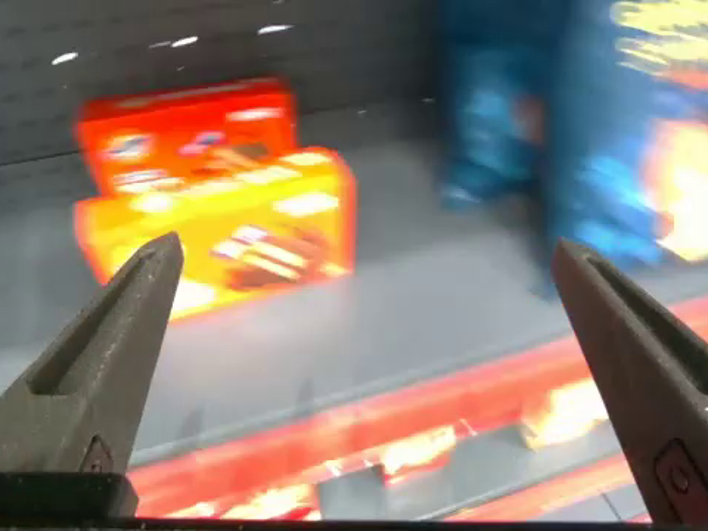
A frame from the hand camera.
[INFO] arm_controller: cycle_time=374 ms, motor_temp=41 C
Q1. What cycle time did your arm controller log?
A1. 374 ms

Q2. the orange boxes at (213, 214) or point (36, 316) nearer to camera
Use a full sentence.
A2. Of the orange boxes at (213, 214) and point (36, 316), the camera is closer to the orange boxes at (213, 214).

Q3. Report the depth value at point (537, 317). Use a full sentence.
A3. From where the picture was taken, point (537, 317) is about 0.374 meters away.

Q4. camera to point (549, 95) distance pls
Use a full sentence.
A4. Along the camera's viewing axis, point (549, 95) is 0.368 meters out.

Q5. When you look at this photo, can you tell me which of the two, point (239, 289) or point (286, 92), is positioned farther away from the camera that took it? Use a full sentence.
A5. Ranking point (239, 289) and point (286, 92) by depth, the farther comes out as point (286, 92).

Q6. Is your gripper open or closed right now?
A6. Open

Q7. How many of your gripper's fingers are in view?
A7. Two

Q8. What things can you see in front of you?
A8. Red and yellow-orange boxes, blue packages, grey shelf with red edge, gripper fingers

